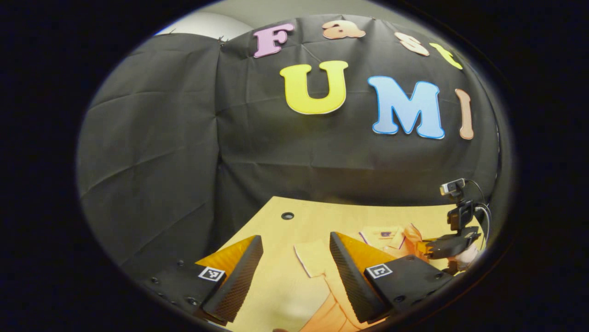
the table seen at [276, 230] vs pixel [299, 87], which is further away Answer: pixel [299, 87]
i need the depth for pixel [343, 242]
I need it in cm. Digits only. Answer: 11.6
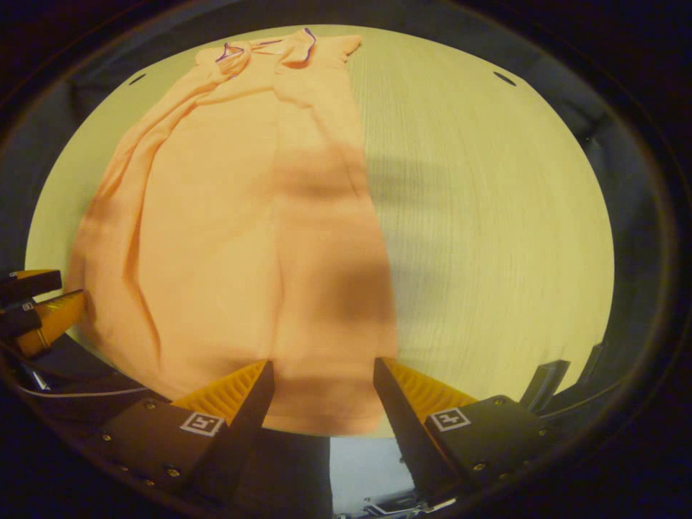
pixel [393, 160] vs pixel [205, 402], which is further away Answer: pixel [393, 160]
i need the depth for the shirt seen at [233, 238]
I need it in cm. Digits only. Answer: 14.3
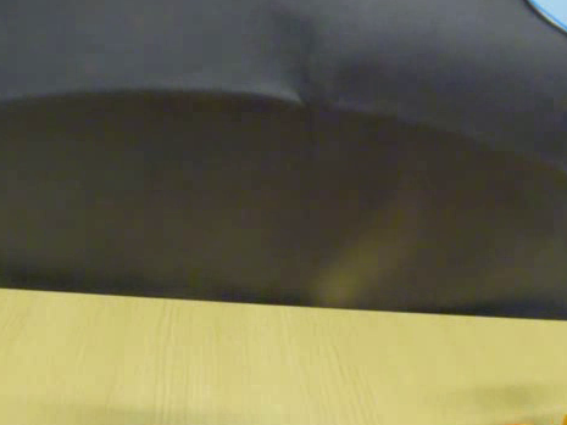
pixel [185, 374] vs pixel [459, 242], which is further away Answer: pixel [459, 242]
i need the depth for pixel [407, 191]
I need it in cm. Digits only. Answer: 33.2
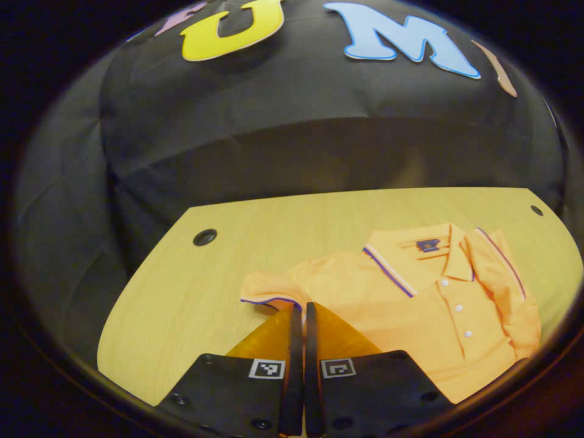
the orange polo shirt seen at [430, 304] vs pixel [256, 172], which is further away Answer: pixel [256, 172]
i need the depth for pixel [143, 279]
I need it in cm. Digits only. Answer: 27.7
